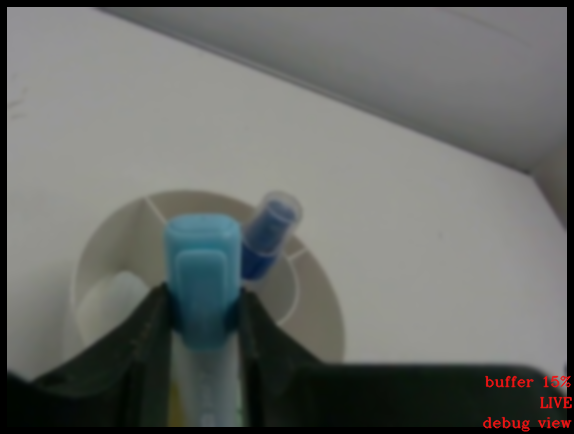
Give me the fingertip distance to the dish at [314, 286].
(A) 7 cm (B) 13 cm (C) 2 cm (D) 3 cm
(B) 13 cm

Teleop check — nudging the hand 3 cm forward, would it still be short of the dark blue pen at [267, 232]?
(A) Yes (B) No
(A) Yes

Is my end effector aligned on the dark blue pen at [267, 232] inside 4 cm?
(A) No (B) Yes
(B) Yes

